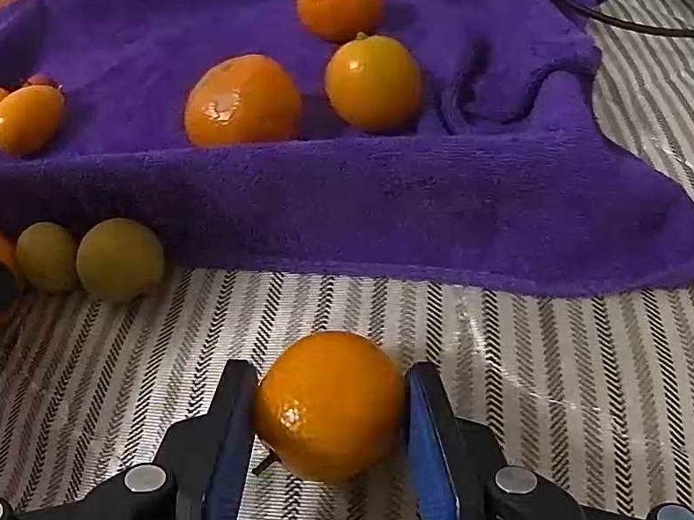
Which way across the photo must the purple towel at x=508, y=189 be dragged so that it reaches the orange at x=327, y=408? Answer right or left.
left

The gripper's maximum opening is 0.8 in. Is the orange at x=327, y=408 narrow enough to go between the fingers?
no

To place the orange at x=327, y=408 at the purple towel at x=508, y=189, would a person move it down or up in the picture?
up

